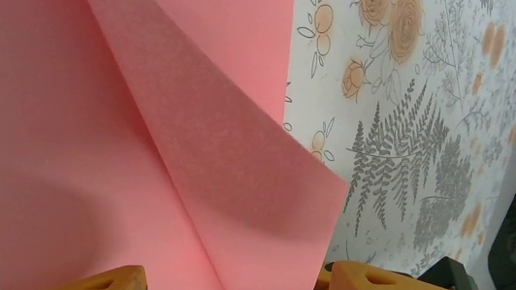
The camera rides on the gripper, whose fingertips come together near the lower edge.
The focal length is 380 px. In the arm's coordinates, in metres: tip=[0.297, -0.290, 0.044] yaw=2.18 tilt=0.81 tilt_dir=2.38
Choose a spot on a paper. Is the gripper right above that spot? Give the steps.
Paper: pixel (227, 212)
Where the gripper would land: (159, 233)
Gap right in the image: about 0.012 m
Gap up in the image: about 0.009 m
Image right, in the arm's axes = (cos(yaw), sin(yaw)) = (cos(2.18), sin(2.18)) = (-0.572, 0.820)
Image up, in the arm's axes = (-sin(yaw), cos(yaw)) = (-0.820, -0.572)
Move = gap right * image right + gap up * image up = 0.012 * (-0.572, 0.820) + 0.009 * (-0.820, -0.572) = (-0.014, 0.005) m
Goal = tip + move = (0.297, -0.290) + (-0.014, 0.005) = (0.283, -0.285) m
Length of the move = sqrt((-0.014)^2 + 0.005^2) = 0.015 m
Lined up (within 0.02 m)? 0.015 < 0.02, so yes
